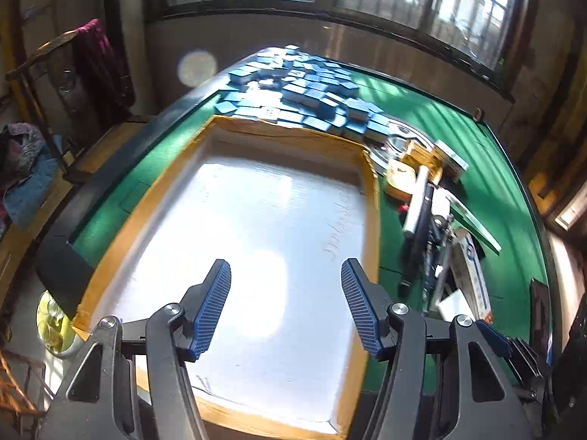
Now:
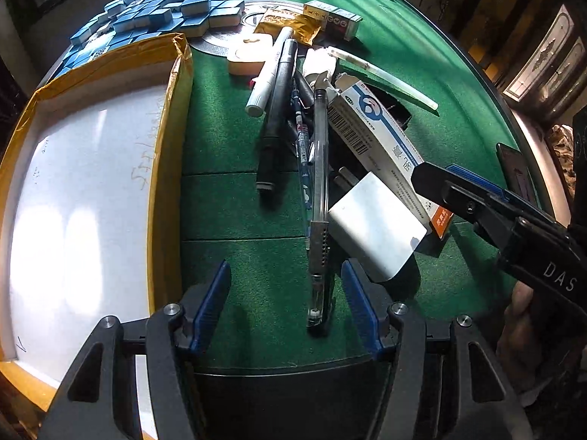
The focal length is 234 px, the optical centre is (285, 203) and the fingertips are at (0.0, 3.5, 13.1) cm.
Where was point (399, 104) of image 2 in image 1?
[479, 246]
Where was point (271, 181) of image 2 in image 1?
[409, 281]
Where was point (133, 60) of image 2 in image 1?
[320, 146]
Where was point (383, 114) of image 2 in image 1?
[474, 257]
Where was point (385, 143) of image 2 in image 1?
[472, 275]
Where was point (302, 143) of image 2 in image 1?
[429, 263]
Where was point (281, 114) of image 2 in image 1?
[421, 241]
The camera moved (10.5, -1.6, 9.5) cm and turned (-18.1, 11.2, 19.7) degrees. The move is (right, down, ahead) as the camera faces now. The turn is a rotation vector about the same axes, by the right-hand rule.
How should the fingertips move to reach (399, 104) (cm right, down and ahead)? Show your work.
Match in image 1: (479, 246)
Lens distortion: too large to triangulate
Depth ≈ 17.5 cm
Right of the camera ≈ 10.0 cm
Down from the camera ≈ -8.6 cm
From the fingertips = (right, down, depth) - fingertips = (10.0, -8.6, 17.5) - (0.0, 3.5, 13.1) = (10.0, -12.1, 4.4) cm
Would the fingertips close on that exact spot? no
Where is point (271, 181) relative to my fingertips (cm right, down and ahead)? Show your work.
Match in image 1: (409, 281)
Lens distortion: too large to triangulate
Depth ≈ 14.9 cm
Right of the camera = (x - centre x) × depth / focal length = (271 - 285) × 14.9 / 234 = -0.9 cm
Down from the camera = (y - centre y) × depth / focal length = (181 - 203) × 14.9 / 234 = -1.4 cm
From the fingertips = (right, down, depth) - fingertips = (-0.9, -1.4, 14.9) - (0.0, 3.5, 13.1) = (-0.9, -4.9, 1.8) cm
Would the fingertips close on that exact spot? no
